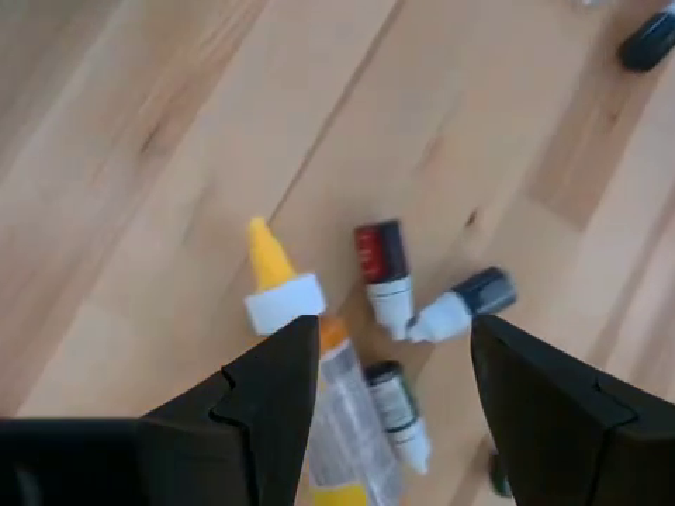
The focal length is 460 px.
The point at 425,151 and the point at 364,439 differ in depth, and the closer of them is the point at 364,439.
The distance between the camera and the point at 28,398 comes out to 168 mm.
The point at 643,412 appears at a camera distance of 58 mm.
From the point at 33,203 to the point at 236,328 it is 86 mm.
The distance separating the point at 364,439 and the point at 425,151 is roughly 121 mm.
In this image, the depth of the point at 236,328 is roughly 183 mm.
